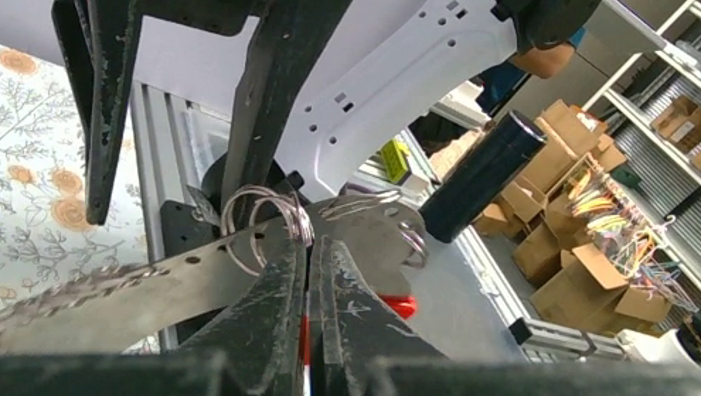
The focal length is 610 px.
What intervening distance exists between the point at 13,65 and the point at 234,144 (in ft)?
1.763

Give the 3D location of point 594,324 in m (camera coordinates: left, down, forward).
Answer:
(-1.103, 0.573, 2.826)

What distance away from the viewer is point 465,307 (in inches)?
31.56

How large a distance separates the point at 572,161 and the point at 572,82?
3.094ft

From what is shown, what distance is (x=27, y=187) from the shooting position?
493 mm

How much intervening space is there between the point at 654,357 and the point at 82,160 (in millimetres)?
849

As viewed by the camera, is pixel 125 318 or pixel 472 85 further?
pixel 472 85

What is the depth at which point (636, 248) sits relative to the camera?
2958mm

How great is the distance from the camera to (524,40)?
43.7 centimetres

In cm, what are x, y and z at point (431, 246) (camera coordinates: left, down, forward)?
(-11.3, 6.9, 87.6)

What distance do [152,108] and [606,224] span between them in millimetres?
2803

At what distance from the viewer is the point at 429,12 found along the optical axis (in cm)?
45.0

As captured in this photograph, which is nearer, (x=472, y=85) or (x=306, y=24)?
(x=306, y=24)

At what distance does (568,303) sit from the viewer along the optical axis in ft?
9.578

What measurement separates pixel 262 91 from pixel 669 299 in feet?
10.481

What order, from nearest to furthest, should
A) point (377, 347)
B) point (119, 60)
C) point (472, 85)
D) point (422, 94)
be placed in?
point (377, 347) → point (119, 60) → point (422, 94) → point (472, 85)

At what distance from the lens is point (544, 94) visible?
4.316 meters

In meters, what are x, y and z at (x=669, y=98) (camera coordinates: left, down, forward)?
(-2.010, -0.634, 3.895)

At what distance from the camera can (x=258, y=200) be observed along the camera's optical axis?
0.167 m

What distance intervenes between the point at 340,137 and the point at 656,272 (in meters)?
2.996

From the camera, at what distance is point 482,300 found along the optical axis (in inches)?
33.30

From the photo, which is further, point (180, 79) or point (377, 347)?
point (180, 79)

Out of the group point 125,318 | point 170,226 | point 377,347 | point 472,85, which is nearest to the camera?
point 377,347
